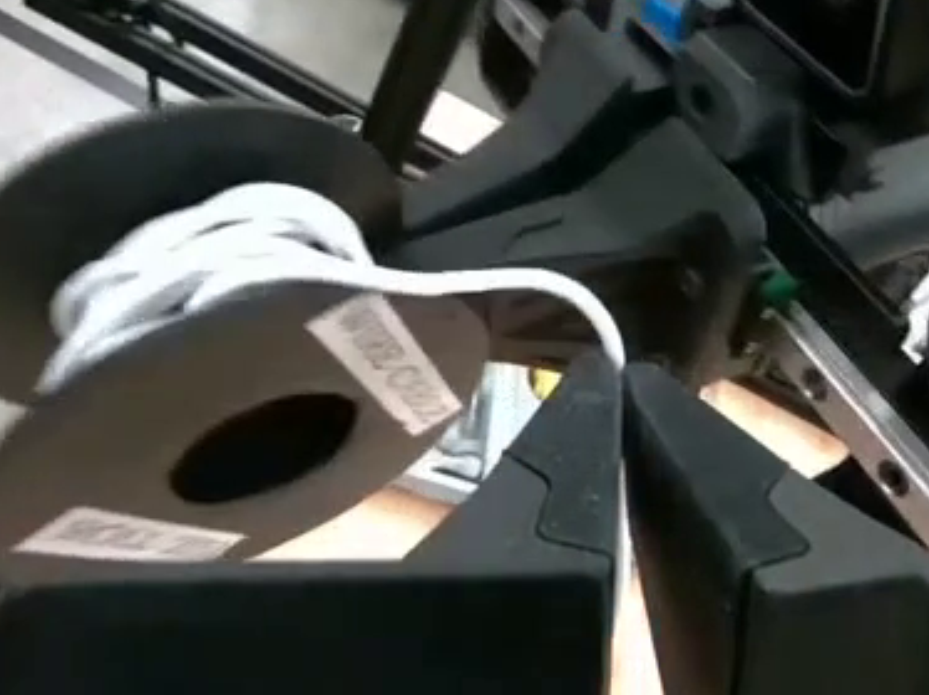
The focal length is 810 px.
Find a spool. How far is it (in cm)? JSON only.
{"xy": [212, 440], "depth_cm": 10.8}
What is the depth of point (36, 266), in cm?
10.0
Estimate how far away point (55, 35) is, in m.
1.656
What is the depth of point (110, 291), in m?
0.099
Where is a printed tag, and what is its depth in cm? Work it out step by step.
Pixel: (356, 328)
Edges: (365, 385), (413, 339)
Size in pixels = sqrt((413 - 365)**2 + (385 - 339)**2) = 66 px
Actual size ~ 1.0 cm
Depth = focal length * actual size / size in pixels = 810 * 1.0 / 66 = 12.3 cm
